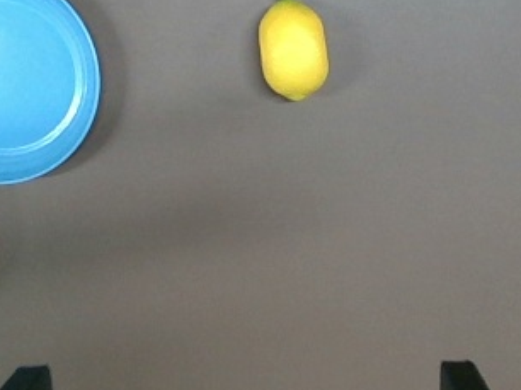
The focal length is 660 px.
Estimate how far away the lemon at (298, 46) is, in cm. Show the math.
True size: about 5.8 cm
Endpoints: (260, 52), (327, 43)
Apparent size = sqrt((327 - 260)^2 + (52 - 43)^2) = 68 px
Distance from the camera = focal length * true size / apparent size = 660 * 5.8 / 68 = 56.3 cm
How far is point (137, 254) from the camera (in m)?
0.649
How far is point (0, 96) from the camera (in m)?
0.611
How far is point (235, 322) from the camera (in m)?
0.662
